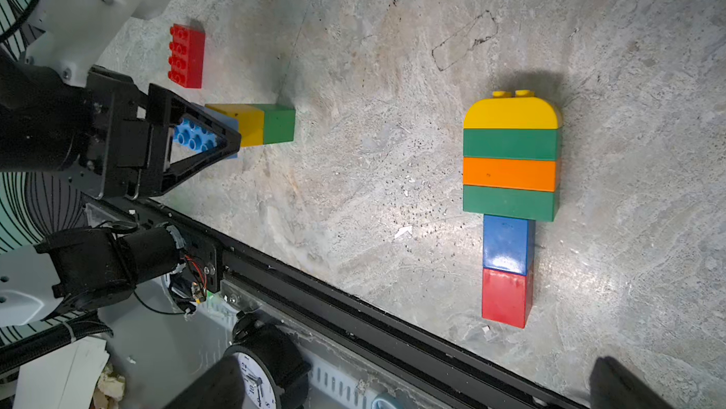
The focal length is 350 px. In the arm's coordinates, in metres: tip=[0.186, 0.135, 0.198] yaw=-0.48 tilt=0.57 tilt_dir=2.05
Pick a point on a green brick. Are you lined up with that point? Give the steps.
Green brick: at (501, 202)
Going straight down, the gripper lands at: (525, 225)
Gap right in the picture ≈ -0.017 m
Gap up in the picture ≈ 0.014 m
Picture right, in the arm's axes = (cos(yaw), sin(yaw)) = (cos(-0.48), sin(-0.48)) = (0.887, -0.462)
Picture up, in the arm's axes = (-sin(yaw), cos(yaw)) = (0.462, 0.887)
Move = gap right × picture right + gap up × picture up = -0.017 × (0.887, -0.462) + 0.014 × (0.462, 0.887) = (-0.009, 0.020) m
Goal = tip + move = (0.186, 0.135) + (-0.009, 0.020) = (0.177, 0.155) m
Length of the move = √((-0.009)² + 0.020²) = 0.022 m
Lined up (within 0.02 m)? 0.022 ≥ 0.02, so no
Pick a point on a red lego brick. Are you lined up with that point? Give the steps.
Red lego brick: at (508, 290)
Going straight down, the gripper lands at: (525, 225)
Gap right in the picture ≈ -0.010 m
Gap up in the picture ≈ -0.048 m
Picture right, in the arm's axes = (cos(yaw), sin(yaw)) = (cos(-0.48), sin(-0.48)) = (0.887, -0.462)
Picture up, in the arm's axes = (-sin(yaw), cos(yaw)) = (0.462, 0.887)
Move = gap right × picture right + gap up × picture up = -0.010 × (0.887, -0.462) + (-0.048) × (0.462, 0.887) = (-0.031, -0.038) m
Goal = tip + move = (0.186, 0.135) + (-0.031, -0.038) = (0.155, 0.097) m
Length of the move = √((-0.031)² + (-0.038)²) = 0.049 m
Lined up (within 0.02 m)? 0.049 ≥ 0.02, so no
